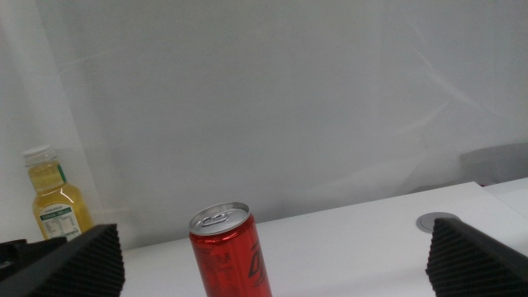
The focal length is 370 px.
Can you tell me how I should move the hand, sideways, vertically and forward or back, to get to the can in cm?
Answer: 3.3 centimeters left, 10.6 centimeters down, 14.8 centimeters forward.
